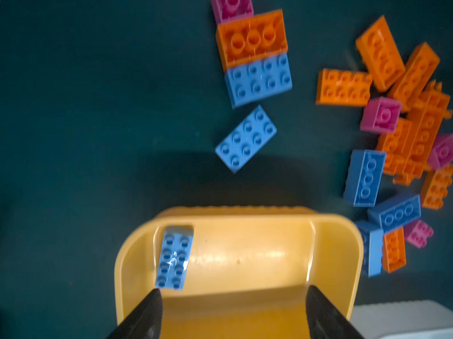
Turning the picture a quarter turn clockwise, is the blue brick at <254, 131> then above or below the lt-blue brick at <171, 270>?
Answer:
Below.
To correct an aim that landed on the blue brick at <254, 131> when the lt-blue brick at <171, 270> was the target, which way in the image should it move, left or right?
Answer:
Left.
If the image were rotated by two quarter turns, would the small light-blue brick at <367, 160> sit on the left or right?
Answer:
Left.
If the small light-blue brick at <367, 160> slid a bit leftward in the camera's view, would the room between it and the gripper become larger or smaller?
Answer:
Smaller.
